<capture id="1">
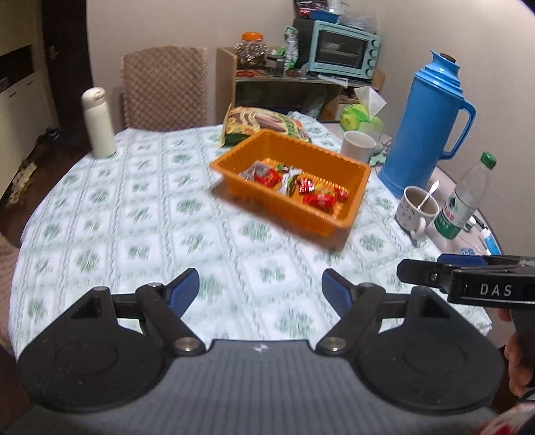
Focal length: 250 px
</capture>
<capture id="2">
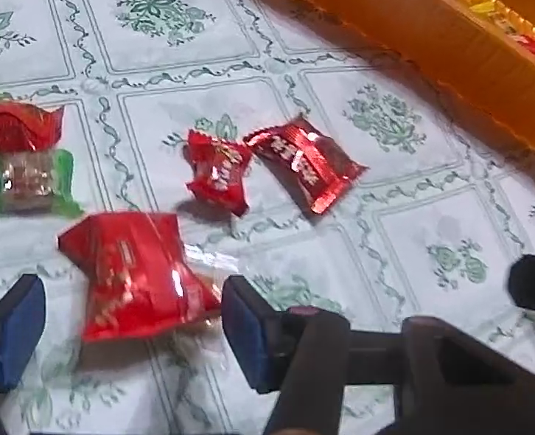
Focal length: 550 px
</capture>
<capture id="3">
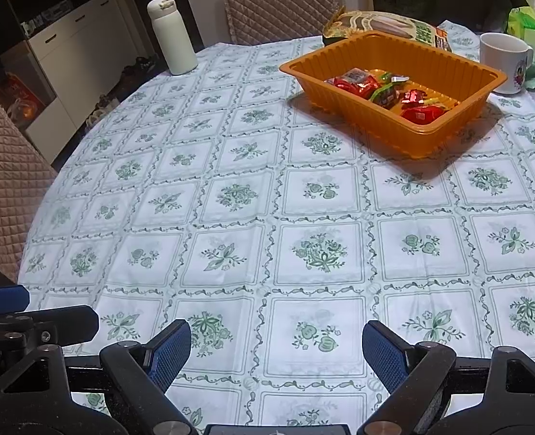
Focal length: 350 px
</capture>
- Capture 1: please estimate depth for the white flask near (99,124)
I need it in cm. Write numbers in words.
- Fifty centimetres
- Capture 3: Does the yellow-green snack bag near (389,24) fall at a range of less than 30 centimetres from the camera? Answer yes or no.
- No
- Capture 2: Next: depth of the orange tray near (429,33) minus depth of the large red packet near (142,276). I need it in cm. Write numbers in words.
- Thirteen centimetres
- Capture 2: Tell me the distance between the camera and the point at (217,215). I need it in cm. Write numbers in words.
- Twenty-four centimetres
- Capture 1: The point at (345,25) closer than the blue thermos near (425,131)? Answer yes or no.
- No
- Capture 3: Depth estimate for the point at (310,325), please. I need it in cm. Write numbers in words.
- Thirty centimetres
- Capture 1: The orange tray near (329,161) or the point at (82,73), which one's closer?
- The orange tray near (329,161)
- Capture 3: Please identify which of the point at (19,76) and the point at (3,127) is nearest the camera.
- The point at (3,127)
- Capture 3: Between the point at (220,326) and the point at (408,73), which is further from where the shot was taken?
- The point at (408,73)
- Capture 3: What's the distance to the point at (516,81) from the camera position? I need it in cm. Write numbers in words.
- Forty-four centimetres
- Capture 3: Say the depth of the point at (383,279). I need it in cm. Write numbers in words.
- Thirty-one centimetres
